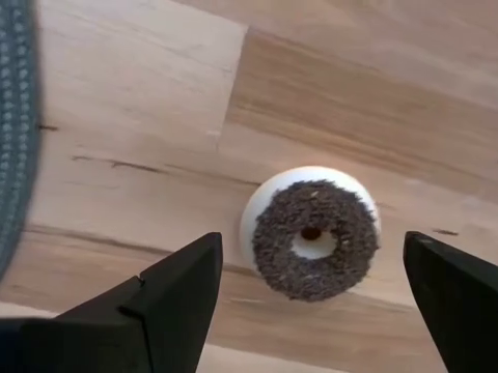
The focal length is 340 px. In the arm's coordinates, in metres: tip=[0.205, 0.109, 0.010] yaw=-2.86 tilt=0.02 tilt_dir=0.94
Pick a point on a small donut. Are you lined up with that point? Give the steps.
Small donut: at (311, 233)
Spot straight below the gripper: (317, 233)
Offset right in the picture ≈ -0.002 m
Offset up in the picture ≈ -0.002 m
Picture right, in the arm's axes = (cos(yaw), sin(yaw)) = (cos(-2.86), sin(-2.86)) = (-0.961, -0.278)
Picture up, in the arm's axes = (-sin(yaw), cos(yaw)) = (0.278, -0.961)
Move = offset right · picture right + offset up · picture up = -0.002 · (-0.961, -0.278) + (-0.002) · (0.278, -0.961) = (0.001, 0.002) m
Goal = tip + move = (0.205, 0.109) + (0.001, 0.002) = (0.206, 0.111) m
Distance to move = √(0.001² + 0.002²) = 0.002 m
Lined up (within 0.02 m)? 0.002 < 0.02, so yes
